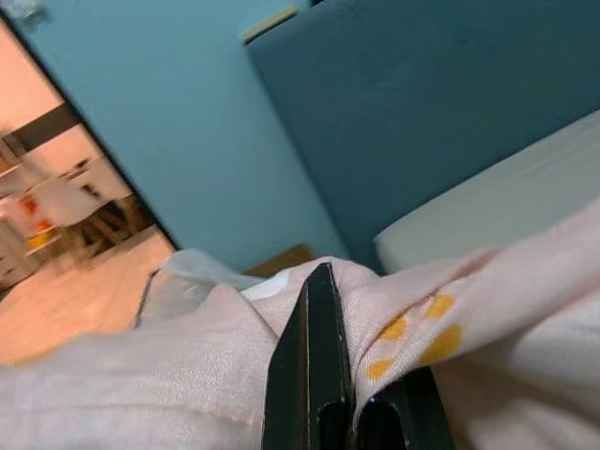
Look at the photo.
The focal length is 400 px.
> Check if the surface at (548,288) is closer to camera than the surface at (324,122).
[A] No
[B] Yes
B
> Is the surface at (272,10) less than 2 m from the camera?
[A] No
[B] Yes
B
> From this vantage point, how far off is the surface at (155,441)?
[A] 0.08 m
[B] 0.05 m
A
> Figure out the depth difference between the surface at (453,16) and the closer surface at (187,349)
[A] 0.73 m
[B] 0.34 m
A
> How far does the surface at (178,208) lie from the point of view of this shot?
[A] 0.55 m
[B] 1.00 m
B
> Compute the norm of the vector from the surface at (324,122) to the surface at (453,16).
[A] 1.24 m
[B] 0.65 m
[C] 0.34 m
C
